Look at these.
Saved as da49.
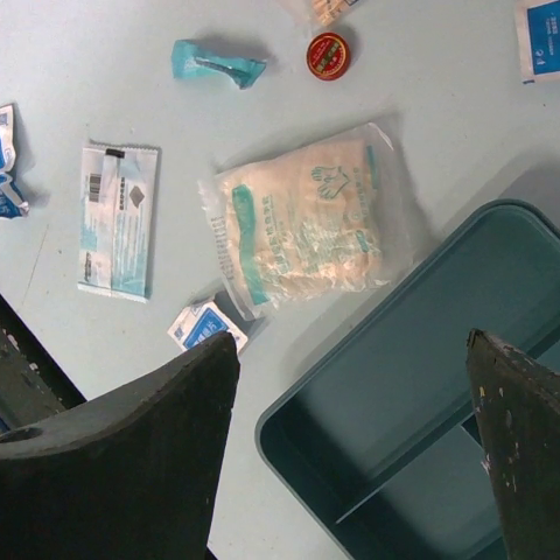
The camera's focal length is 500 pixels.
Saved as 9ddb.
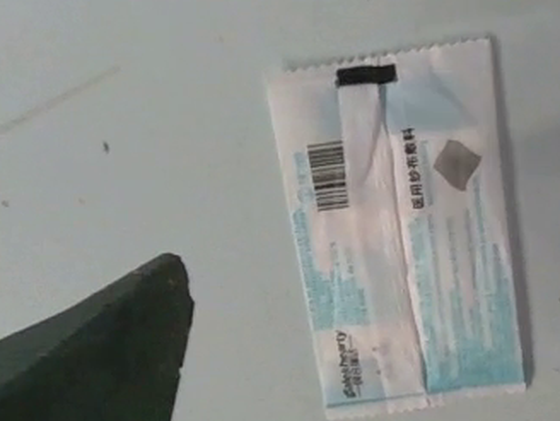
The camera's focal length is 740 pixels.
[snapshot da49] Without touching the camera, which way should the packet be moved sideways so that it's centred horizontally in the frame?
right
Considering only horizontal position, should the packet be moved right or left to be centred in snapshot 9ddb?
left
